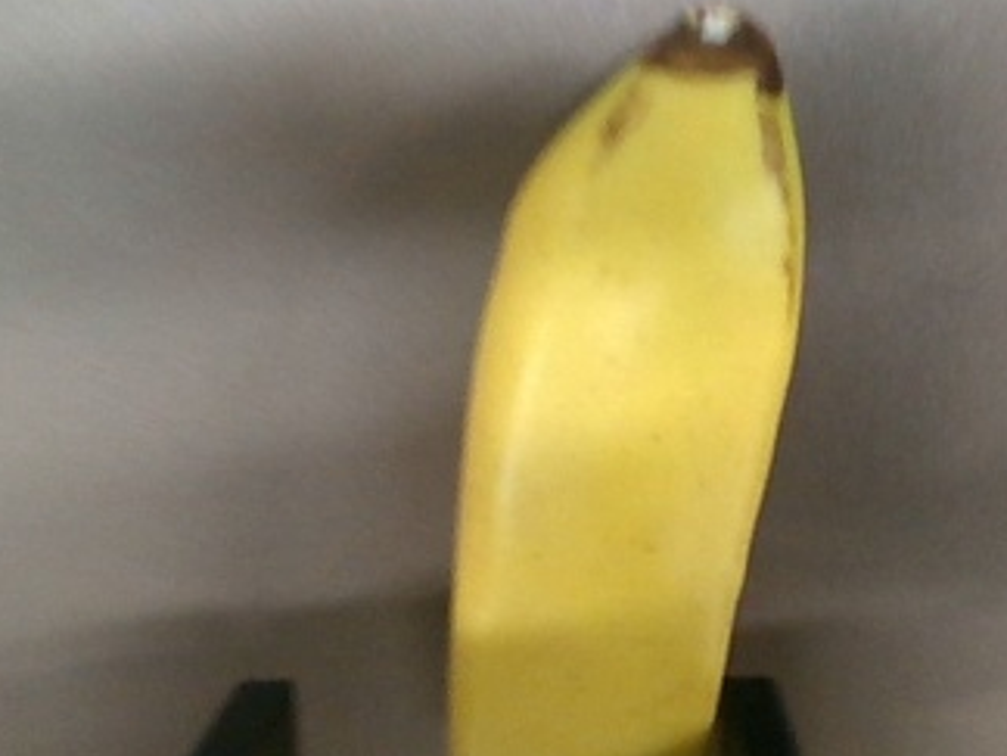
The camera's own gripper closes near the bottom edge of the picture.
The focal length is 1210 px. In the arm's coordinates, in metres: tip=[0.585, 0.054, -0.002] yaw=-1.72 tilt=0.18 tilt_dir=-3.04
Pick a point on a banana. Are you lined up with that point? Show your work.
Banana: pixel (623, 458)
Going straight down, the gripper lands at: (509, 740)
Error right in the image ≈ 0.014 m
Error up in the image ≈ 0.053 m
Image right, in the arm's axes = (cos(yaw), sin(yaw)) = (cos(-1.72), sin(-1.72)) = (-0.149, -0.989)
Image up, in the arm's axes = (-sin(yaw), cos(yaw)) = (0.989, -0.149)
Move = error right × image right + error up × image up = 0.014 × (-0.149, -0.989) + 0.053 × (0.989, -0.149) = (0.050, -0.022) m
Target = tip + move = (0.585, 0.054) + (0.050, -0.022) = (0.635, 0.032) m
Distance to move = √(0.050² + (-0.022)²) = 0.055 m
Lined up (within 0.02 m)? 0.055 ≥ 0.02, so no
